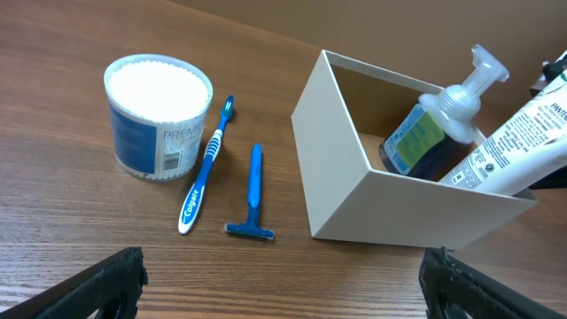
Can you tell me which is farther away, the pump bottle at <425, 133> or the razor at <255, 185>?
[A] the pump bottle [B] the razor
A

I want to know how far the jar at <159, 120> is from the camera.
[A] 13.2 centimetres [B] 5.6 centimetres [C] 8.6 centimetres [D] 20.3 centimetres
D

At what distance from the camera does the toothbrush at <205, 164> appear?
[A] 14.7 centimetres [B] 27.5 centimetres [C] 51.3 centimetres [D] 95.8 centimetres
B

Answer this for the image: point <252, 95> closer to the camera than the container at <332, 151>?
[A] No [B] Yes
A

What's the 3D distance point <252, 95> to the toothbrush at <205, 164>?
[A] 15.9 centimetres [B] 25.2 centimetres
A

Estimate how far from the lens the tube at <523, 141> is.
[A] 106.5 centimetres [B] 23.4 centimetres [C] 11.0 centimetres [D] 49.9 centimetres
B

